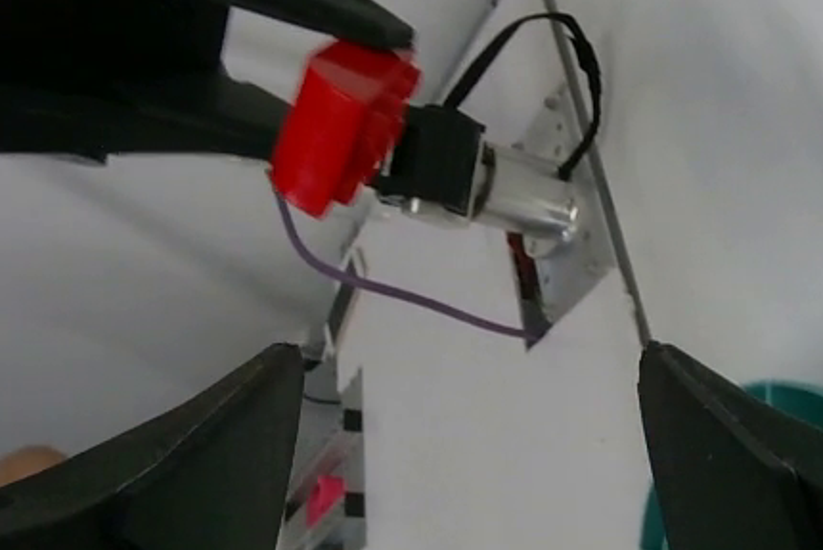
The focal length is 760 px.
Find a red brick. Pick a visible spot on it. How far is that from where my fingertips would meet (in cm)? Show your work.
Where the fingertips would meet: at (470, 356), depth: about 14.9 cm
Red brick: at (341, 123), depth: about 17.2 cm
Ahead = object depth - fingertip depth = 17.2 - 14.9 = 2.3 cm
Right of the fingertips: about -3.0 cm
Down from the fingertips: about -5.0 cm
Distance = sqrt(ahead^2 + right^2 + down^2) = sqrt(2.3^2 + (-3.0)^2 + (-5.0)^2) = 6.3 cm
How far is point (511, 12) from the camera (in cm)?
79.1
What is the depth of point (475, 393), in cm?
70.4
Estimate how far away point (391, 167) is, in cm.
53.3
